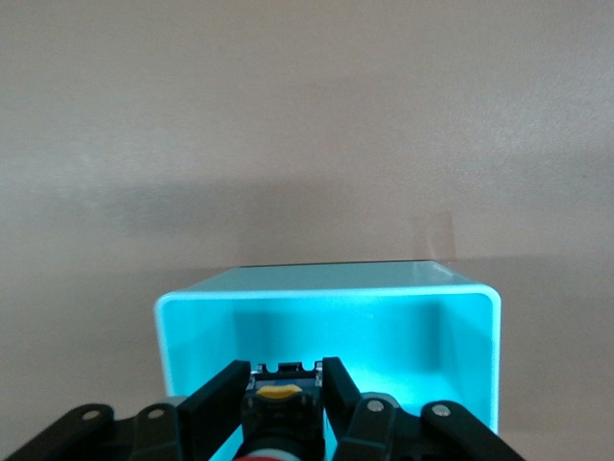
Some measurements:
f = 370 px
How far away from the viewer does the button seen at <278, 391> sit?
~4.7 in

What distance separates the cyan box seen at <325, 313> from the camera?
~9.1 in

How far into the scene is point <317, 39>, counting from the camera?
~8.1 in

What's the length of the vector from point <383, 327> to the button seen at <278, 391>?
~4.9 in

Which is farther from the spot the photo was taken from, point <235, 56> or point <354, 419>?
point <235, 56>

So how far away from us is point <383, 327> in this picture?
~9.1 in

What's the camera's distance to point <208, 127>?
~8.7 in

